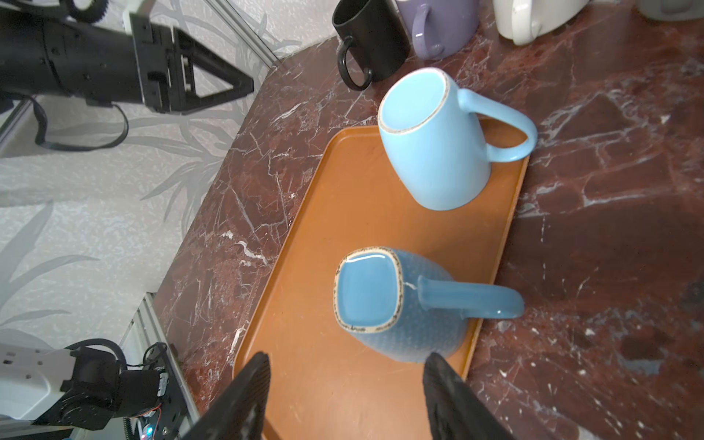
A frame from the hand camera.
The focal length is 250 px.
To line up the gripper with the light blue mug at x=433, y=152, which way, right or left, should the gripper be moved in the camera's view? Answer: Right.
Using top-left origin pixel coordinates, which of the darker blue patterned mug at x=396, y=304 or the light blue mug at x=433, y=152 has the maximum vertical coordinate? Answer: The darker blue patterned mug.
